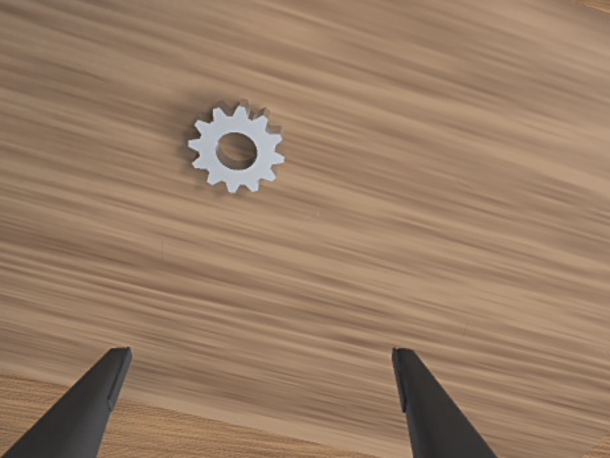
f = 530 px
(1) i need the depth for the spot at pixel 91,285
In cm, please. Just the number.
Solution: 27.5
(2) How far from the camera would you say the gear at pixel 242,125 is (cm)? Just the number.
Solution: 21.1
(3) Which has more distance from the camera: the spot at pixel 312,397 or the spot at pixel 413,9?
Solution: spot at pixel 312,397
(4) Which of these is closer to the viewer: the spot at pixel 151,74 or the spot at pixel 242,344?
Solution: spot at pixel 151,74
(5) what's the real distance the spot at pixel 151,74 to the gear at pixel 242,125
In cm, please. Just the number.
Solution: 4.2
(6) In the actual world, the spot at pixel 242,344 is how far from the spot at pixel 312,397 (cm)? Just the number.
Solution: 5.9
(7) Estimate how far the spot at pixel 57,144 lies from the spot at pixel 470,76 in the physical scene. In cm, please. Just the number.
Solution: 17.7
